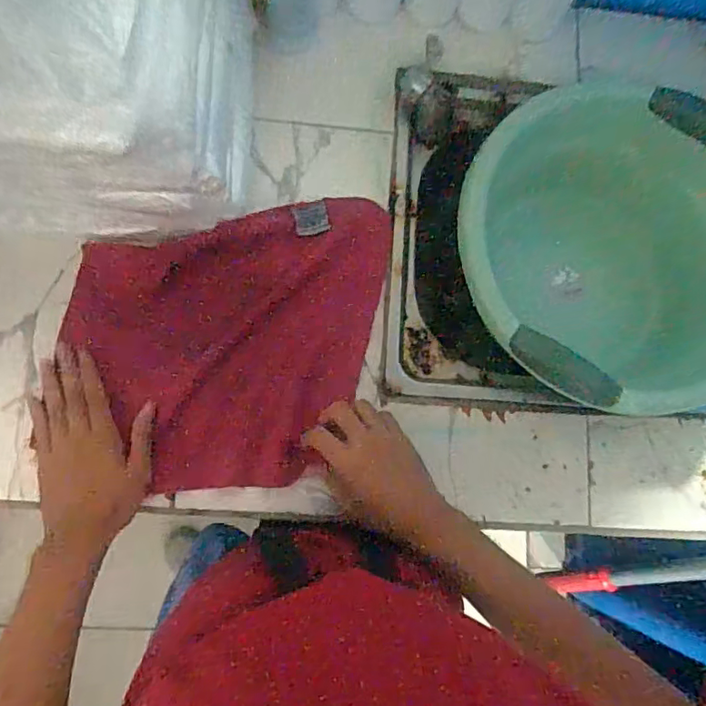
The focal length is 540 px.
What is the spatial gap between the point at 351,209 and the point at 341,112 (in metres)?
0.12

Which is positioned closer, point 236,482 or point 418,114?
point 236,482

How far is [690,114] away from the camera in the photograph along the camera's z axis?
0.59 meters

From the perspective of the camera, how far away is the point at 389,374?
0.53 meters

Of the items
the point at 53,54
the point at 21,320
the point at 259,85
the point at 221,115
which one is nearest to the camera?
the point at 53,54

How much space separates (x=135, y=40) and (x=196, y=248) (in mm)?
185

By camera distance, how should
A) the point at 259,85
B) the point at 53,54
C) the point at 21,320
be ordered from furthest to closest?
the point at 259,85, the point at 21,320, the point at 53,54

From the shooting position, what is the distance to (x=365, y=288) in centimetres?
54.7

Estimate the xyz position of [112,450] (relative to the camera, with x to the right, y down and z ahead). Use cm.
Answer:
(-21.4, 8.7, 48.0)

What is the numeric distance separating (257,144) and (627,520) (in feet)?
1.72

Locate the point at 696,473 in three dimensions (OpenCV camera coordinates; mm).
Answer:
(343, 120, 539)

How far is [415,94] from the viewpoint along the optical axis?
561 millimetres

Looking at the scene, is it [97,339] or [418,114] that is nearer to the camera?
[97,339]

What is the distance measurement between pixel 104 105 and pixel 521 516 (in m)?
0.49

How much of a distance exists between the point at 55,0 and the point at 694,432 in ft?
2.15

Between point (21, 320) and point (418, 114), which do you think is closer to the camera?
point (21, 320)

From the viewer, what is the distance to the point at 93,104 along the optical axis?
0.35 m

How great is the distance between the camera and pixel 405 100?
1.870ft

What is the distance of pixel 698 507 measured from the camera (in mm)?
530

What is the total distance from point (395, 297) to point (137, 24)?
0.31 metres

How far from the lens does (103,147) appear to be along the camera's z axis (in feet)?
1.19

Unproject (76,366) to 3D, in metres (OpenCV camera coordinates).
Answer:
(-0.253, 0.012, 0.495)

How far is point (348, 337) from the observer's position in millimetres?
536
